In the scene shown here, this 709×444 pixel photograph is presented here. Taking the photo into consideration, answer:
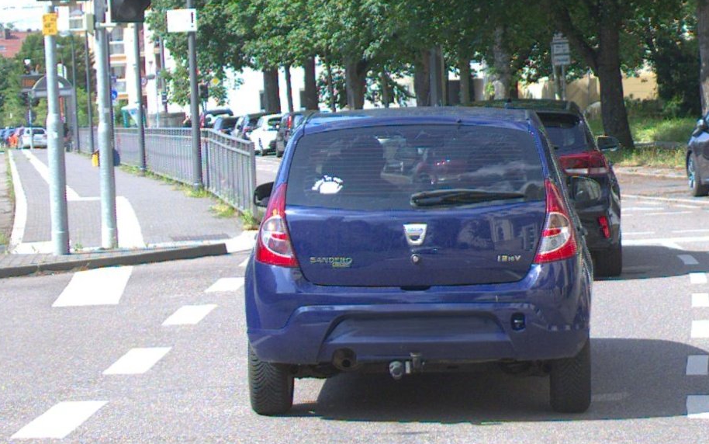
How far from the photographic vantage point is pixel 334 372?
13.3 metres

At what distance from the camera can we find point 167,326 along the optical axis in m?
18.4

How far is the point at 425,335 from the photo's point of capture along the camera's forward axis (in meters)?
12.7

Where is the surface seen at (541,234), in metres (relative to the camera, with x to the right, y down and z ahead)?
(0.89, 0.06, 12.66)

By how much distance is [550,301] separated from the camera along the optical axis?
12577 millimetres

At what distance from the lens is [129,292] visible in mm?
21458

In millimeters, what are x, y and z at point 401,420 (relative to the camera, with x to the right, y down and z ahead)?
(230, 958, 12974)

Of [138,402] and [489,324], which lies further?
[138,402]

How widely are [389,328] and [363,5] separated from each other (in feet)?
210

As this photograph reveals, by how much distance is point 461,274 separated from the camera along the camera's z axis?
496 inches

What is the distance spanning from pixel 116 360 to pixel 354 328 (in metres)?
4.07

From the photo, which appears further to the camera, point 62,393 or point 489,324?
point 62,393

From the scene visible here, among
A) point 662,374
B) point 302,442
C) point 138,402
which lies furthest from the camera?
point 662,374

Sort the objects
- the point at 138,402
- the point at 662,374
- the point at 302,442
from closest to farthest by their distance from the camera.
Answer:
the point at 302,442
the point at 138,402
the point at 662,374

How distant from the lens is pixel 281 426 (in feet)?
42.4

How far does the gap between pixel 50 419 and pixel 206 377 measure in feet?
6.39

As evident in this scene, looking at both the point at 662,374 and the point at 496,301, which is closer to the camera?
the point at 496,301

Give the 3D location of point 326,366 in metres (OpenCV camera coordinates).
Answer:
(-0.14, 0.68, 12.70)

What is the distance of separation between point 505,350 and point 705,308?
6.29 metres

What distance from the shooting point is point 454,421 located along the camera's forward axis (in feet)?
42.6

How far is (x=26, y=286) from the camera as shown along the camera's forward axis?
2286 centimetres

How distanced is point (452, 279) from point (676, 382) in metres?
2.52

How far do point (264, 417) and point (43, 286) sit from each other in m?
9.75
